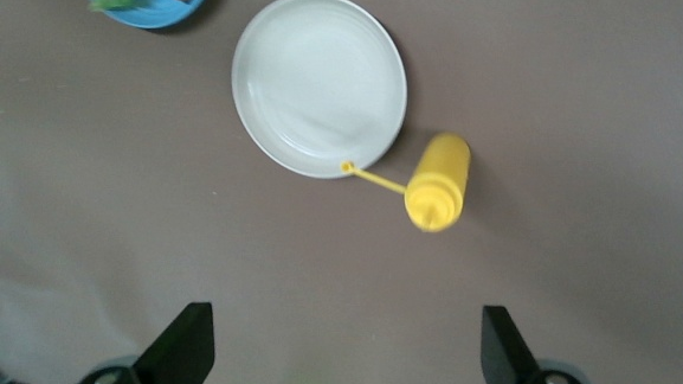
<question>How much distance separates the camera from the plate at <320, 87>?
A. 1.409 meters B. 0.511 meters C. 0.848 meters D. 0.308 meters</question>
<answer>B</answer>
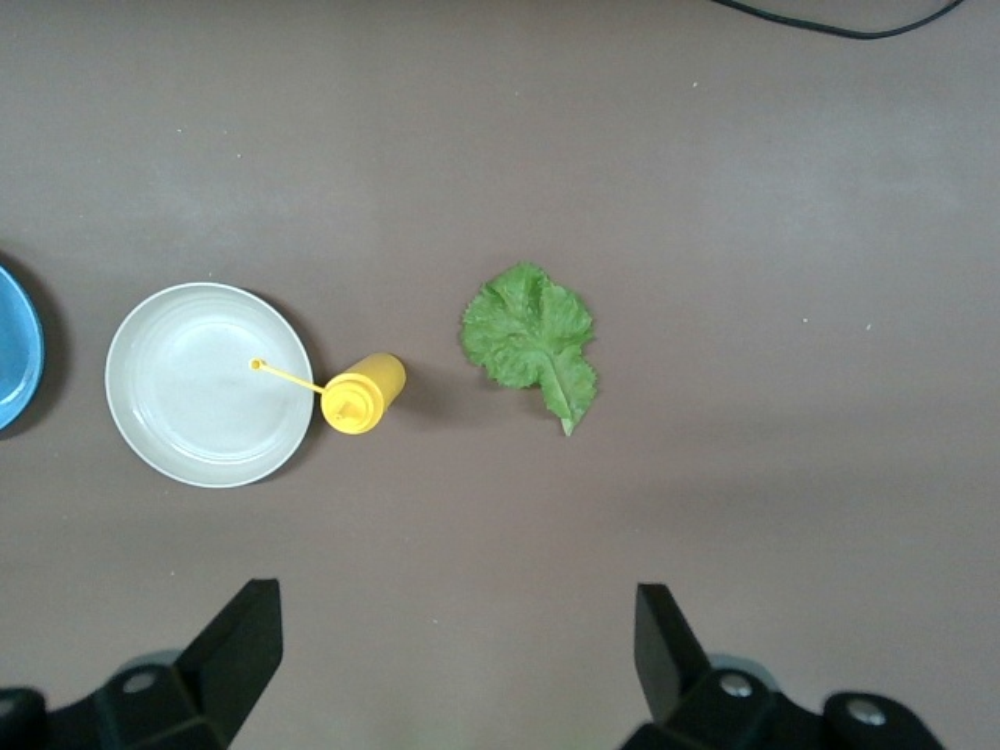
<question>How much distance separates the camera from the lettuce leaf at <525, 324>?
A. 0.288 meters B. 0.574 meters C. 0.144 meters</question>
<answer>B</answer>
